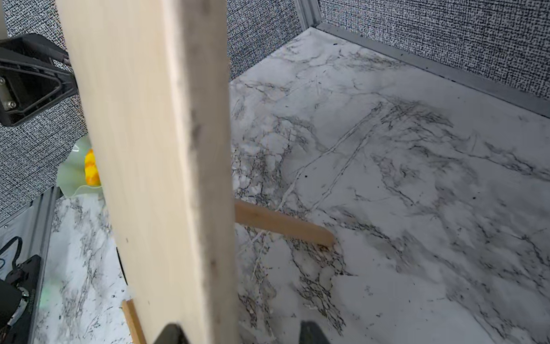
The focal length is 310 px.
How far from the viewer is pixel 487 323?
284mm

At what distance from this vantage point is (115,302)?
1.398 ft

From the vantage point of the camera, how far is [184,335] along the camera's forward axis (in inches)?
3.43

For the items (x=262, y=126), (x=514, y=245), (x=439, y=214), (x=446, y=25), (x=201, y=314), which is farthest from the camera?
(x=262, y=126)

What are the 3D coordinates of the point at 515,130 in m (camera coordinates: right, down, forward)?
(0.276, -0.046, 0.397)

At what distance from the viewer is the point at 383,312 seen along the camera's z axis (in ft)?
1.031

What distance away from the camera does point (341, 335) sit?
31.3cm

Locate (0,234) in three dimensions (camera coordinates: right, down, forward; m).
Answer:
(-0.643, 0.137, 0.666)

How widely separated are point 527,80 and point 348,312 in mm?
329

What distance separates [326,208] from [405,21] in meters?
0.324

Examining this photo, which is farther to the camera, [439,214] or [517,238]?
[439,214]

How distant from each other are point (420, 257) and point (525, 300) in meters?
0.081

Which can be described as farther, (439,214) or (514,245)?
(439,214)

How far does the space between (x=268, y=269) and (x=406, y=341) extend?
15.6 cm

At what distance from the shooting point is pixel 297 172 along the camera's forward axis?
47.4 centimetres

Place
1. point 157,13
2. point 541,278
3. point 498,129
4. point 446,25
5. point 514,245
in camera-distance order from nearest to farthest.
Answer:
point 157,13, point 541,278, point 514,245, point 498,129, point 446,25

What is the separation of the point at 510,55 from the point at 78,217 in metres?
0.740

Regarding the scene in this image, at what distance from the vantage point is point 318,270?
14.32 inches

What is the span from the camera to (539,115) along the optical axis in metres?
0.398

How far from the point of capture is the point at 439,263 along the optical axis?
0.328 meters

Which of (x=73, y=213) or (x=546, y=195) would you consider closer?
(x=546, y=195)

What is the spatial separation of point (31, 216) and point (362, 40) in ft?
2.659

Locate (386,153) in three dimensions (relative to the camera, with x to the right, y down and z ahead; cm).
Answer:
(14.6, -2.3, 44.0)
